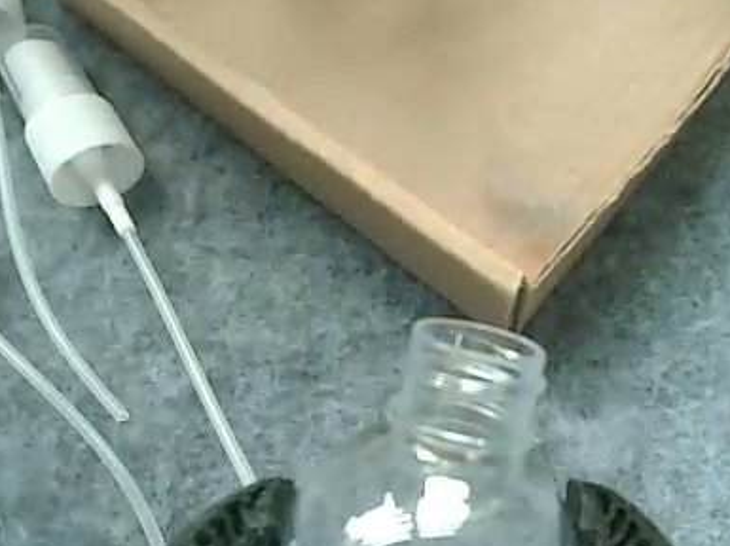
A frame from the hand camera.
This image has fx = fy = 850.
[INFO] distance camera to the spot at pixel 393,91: 23 centimeters
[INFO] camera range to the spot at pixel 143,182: 23 centimeters
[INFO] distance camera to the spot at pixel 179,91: 23 centimeters
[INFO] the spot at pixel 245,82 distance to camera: 18 centimeters
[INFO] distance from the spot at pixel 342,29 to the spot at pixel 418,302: 8 centimeters
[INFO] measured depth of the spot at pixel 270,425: 20 centimeters
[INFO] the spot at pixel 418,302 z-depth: 21 centimeters
